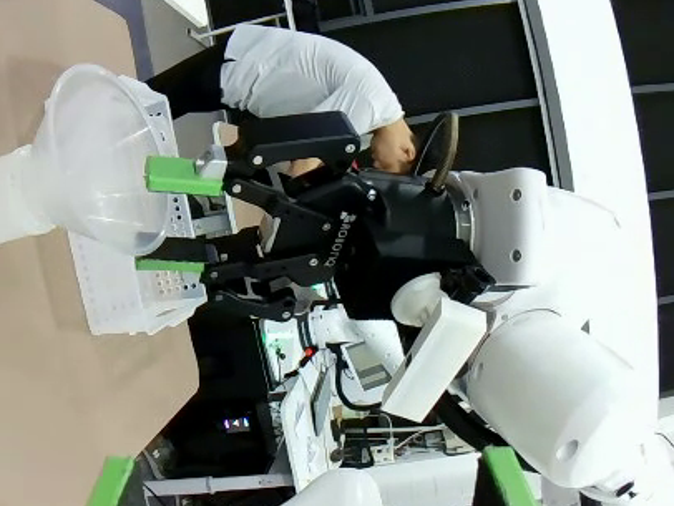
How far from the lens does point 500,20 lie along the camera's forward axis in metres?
4.43

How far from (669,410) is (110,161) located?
5.18m

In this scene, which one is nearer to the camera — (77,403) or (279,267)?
(279,267)

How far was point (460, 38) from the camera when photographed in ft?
14.83

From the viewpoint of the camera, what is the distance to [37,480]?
45.6 centimetres

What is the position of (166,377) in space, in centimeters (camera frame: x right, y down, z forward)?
(-23.4, 16.9, 78.9)

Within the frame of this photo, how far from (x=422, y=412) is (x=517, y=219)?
111 mm

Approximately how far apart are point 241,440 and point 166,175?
104.53 inches

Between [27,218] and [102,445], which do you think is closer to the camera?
[27,218]

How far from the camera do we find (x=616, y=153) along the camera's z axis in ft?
13.86

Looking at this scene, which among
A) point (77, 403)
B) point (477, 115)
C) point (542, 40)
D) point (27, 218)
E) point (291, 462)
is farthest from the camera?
point (477, 115)

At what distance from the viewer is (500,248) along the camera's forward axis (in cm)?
30.9

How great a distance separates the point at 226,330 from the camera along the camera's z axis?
1.89 metres

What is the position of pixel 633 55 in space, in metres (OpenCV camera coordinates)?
(2.265, -1.545, 4.053)

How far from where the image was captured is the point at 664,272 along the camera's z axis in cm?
430.7

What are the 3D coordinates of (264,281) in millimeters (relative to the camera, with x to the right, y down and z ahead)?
(-43, 17, 354)

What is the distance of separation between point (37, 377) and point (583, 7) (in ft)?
15.21

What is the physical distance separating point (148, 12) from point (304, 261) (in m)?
3.73

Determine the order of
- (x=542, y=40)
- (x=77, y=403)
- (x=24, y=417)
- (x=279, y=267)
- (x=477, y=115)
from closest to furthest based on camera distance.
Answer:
(x=279, y=267) → (x=24, y=417) → (x=77, y=403) → (x=542, y=40) → (x=477, y=115)

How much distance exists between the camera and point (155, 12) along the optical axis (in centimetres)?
368.0

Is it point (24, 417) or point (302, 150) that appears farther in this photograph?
point (24, 417)

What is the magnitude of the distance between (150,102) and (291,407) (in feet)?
4.42

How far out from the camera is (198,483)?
1950mm
